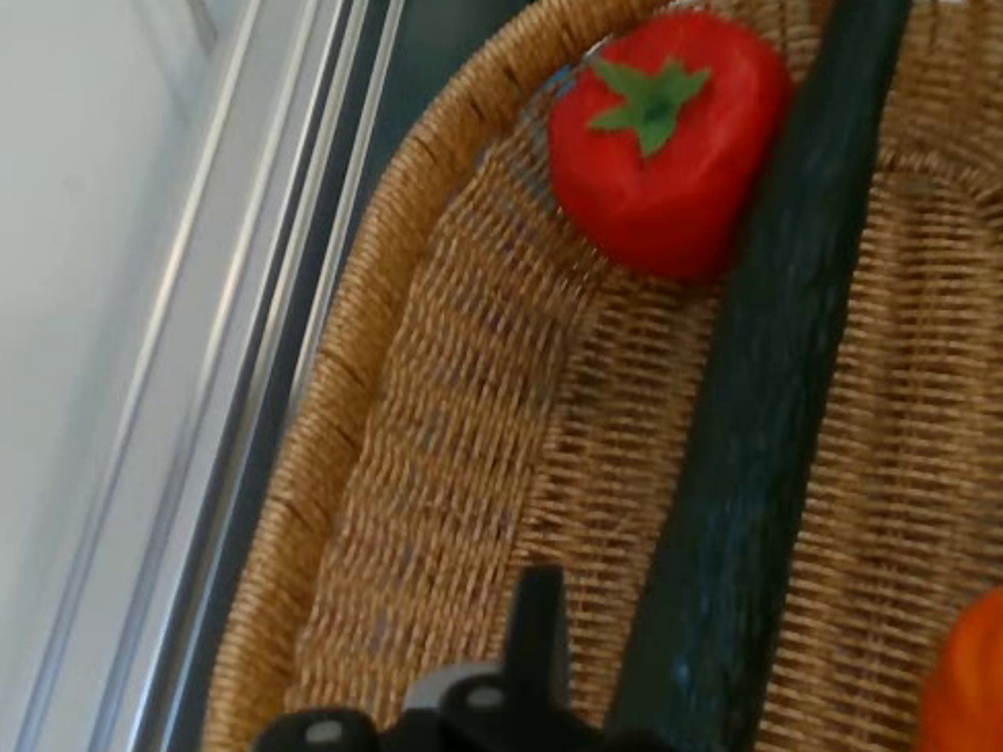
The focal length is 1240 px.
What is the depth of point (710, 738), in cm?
29.9
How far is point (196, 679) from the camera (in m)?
0.42
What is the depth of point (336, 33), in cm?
52.5
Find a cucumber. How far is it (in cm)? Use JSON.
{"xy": [697, 660], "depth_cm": 30.6}
